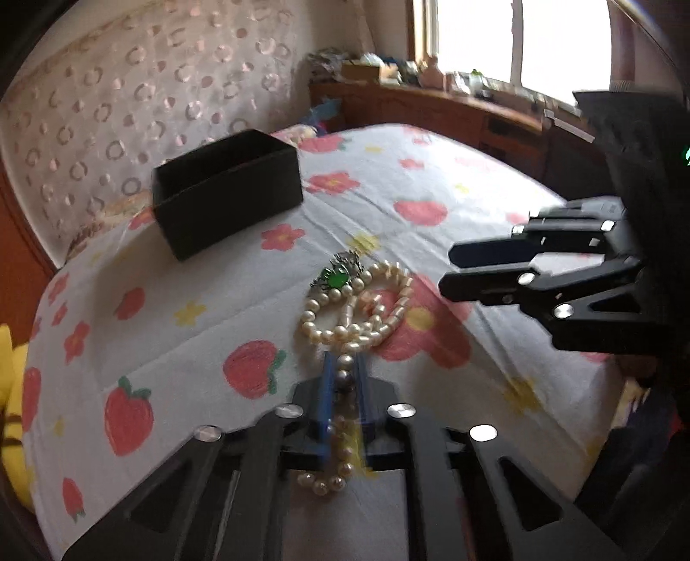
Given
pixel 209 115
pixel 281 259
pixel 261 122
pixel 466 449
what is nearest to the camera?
pixel 466 449

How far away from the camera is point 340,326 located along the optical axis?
0.14 meters

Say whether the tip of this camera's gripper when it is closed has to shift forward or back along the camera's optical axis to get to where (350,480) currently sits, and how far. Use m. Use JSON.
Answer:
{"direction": "back", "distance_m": 0.035}

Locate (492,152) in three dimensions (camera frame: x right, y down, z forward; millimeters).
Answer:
(722, -691, 1016)

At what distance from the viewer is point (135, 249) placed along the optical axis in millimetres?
216

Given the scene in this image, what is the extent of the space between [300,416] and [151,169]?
211.0 cm

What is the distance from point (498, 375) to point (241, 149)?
326 mm

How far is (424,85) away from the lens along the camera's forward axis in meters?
1.24

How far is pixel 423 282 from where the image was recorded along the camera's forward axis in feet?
0.55

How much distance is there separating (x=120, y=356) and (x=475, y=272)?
0.23 metres

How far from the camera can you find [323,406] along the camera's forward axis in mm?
82

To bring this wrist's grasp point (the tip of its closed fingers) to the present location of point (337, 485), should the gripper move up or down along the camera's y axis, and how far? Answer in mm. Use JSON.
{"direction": "down", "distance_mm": 47}

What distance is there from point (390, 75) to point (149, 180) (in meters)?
1.83

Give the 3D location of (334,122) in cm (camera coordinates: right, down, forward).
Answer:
(-6.9, -122.0, 160.9)

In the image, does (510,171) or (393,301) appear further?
(510,171)

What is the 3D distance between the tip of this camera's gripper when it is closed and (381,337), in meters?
0.02

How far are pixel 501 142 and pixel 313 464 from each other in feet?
4.55

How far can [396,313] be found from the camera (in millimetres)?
147

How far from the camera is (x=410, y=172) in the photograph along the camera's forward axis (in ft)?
0.90

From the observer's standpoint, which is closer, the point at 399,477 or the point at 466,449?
the point at 466,449

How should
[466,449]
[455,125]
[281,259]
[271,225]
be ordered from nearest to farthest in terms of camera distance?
[466,449]
[281,259]
[271,225]
[455,125]

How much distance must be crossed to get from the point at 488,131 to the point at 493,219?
116.8 centimetres

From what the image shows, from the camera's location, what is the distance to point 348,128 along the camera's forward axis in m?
1.69

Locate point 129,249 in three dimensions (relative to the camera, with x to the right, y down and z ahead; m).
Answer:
(-0.236, -0.049, 0.218)

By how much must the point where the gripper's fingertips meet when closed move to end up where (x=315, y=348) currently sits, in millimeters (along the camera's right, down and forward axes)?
(-16, -5, 10)

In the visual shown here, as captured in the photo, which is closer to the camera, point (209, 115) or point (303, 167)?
point (303, 167)

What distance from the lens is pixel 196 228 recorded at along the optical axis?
185mm
